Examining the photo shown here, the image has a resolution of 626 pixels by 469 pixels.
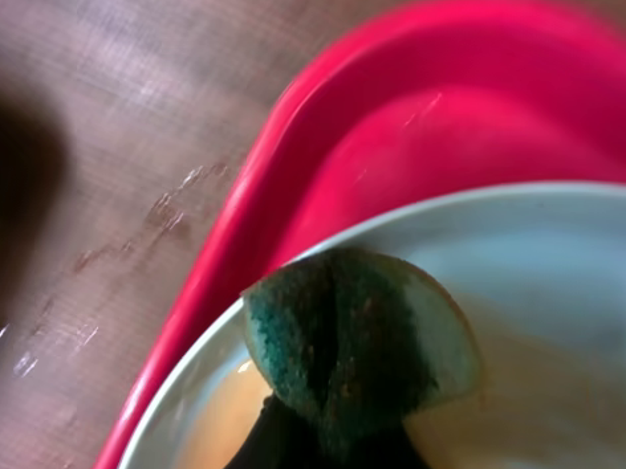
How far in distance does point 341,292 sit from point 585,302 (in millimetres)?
62

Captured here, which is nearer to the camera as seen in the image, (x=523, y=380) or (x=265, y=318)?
(x=265, y=318)

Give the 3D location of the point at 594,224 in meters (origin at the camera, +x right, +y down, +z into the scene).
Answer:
(0.061, -0.002, 0.090)

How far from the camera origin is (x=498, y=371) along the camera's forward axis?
0.322 feet

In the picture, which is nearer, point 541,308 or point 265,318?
point 265,318

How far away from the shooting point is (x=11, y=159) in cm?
10.3

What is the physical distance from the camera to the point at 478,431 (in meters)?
0.101

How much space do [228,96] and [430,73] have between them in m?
0.046

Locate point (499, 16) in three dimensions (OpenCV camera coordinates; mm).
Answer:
(36, -42, 81)

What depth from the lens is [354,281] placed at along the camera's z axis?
74 millimetres

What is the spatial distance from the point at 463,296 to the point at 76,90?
3.93 inches

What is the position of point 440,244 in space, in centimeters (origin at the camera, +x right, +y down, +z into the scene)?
(2.7, 0.2, 9.1)

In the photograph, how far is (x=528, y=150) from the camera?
3.90 inches

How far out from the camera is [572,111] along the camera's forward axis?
9.3cm

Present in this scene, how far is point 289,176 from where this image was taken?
0.311 ft

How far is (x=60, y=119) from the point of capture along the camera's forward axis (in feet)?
0.334

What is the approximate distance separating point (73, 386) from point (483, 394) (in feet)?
0.333

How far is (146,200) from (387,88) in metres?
0.062

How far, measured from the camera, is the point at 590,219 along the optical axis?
0.294 ft

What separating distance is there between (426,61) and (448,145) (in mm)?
20

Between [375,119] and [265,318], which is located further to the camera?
[375,119]
